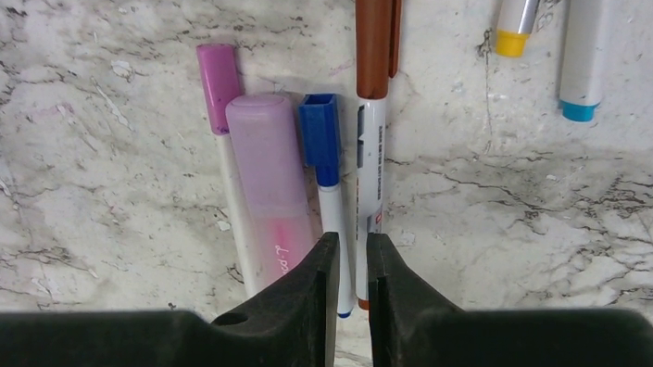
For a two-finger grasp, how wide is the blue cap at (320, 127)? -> around 0.5 inches
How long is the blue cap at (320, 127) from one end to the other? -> around 1.3 inches
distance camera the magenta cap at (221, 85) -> around 5.5 inches
